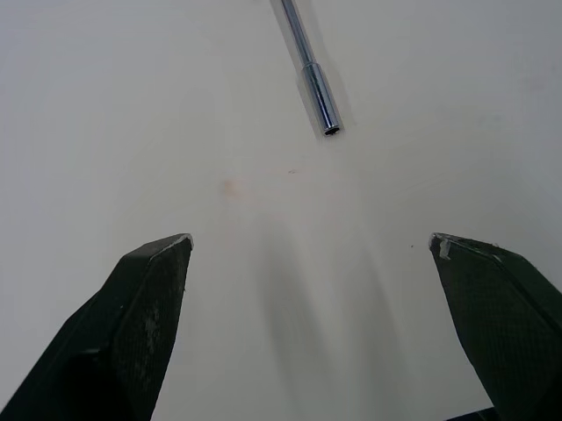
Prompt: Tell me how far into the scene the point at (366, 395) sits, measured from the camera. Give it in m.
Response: 0.140 m

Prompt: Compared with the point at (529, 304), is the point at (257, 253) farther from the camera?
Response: yep

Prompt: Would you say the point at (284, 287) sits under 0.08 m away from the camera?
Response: nope

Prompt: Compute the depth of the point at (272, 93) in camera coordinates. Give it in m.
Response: 0.170 m

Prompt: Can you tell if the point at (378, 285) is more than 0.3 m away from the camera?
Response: nope

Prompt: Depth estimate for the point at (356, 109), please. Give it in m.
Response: 0.159 m

